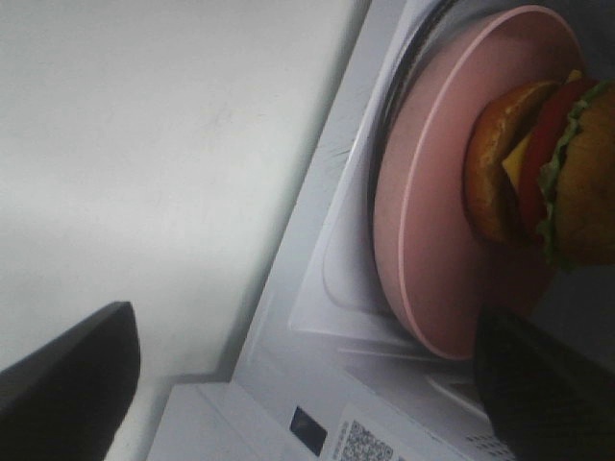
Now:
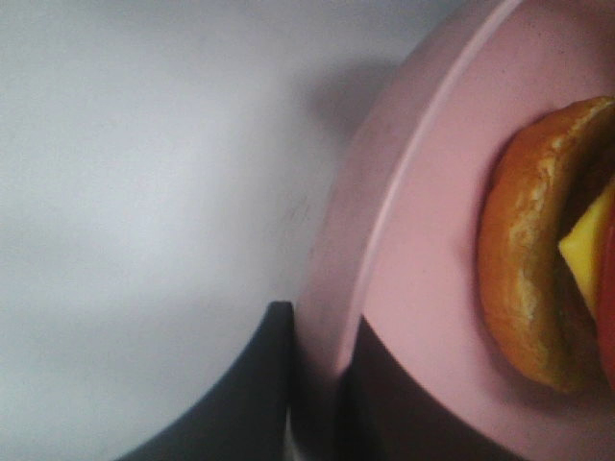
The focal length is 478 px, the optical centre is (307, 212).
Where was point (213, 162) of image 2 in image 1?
[140, 94]
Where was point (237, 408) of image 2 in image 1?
on the gripper
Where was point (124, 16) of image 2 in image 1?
out of view
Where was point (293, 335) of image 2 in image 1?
on the gripper
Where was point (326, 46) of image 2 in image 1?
out of view
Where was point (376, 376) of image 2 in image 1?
on the gripper
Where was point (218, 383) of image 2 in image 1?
on the gripper
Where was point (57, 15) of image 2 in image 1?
out of view
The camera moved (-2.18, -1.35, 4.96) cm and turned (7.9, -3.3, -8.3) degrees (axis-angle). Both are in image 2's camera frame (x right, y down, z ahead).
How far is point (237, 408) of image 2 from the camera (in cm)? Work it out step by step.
Match in image 1: it moves with the camera, so can't triangulate
Depth: about 7.2 cm
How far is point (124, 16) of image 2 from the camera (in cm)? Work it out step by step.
Match in image 1: out of view, so can't triangulate
Depth: about 15.9 cm
